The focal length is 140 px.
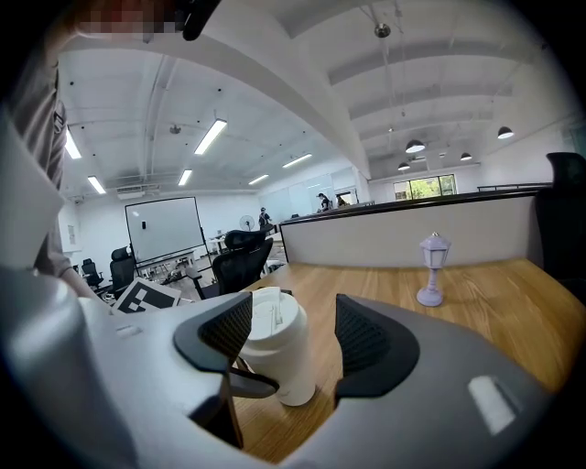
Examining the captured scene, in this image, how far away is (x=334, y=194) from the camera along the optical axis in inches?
196.26

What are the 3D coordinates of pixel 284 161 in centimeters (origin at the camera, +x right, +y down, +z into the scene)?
(-31.7, -276.1, 530.7)

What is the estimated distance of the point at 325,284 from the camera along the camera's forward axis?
1.687 feet

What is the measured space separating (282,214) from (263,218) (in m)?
0.947

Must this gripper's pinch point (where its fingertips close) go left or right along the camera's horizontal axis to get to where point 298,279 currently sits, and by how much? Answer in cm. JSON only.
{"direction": "right", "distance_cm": 3.8}

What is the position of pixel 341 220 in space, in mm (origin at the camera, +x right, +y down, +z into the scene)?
(227, -41, 607)

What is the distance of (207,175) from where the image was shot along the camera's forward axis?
4905 mm

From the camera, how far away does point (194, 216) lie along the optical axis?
2.143m

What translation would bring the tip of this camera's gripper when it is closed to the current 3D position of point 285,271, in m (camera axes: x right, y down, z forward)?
(-0.029, 0.172, 0.608)

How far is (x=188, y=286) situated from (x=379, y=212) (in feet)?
11.688

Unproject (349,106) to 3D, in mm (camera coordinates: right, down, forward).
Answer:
(1516, -3247, 2784)

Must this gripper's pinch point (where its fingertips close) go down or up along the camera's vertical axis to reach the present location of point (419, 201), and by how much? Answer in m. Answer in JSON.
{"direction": "up", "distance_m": 0.161}

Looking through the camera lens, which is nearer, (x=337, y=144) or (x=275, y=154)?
(x=337, y=144)

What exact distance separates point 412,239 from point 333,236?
1.120 feet

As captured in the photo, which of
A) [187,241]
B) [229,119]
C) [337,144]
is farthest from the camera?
[229,119]

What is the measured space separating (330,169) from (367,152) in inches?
79.13

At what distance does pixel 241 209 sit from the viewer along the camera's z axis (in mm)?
6112

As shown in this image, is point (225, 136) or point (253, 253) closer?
point (253, 253)

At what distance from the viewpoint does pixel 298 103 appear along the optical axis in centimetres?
113.0

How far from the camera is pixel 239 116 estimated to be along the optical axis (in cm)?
265.9

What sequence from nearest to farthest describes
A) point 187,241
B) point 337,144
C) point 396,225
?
point 396,225, point 187,241, point 337,144

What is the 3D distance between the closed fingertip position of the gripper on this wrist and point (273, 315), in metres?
0.044

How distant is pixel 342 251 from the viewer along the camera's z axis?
2.065 ft

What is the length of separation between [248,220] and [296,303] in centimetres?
628.4

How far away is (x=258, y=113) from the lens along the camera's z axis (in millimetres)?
2700

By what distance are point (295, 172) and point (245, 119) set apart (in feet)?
10.418

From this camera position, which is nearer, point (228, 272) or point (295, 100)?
point (228, 272)
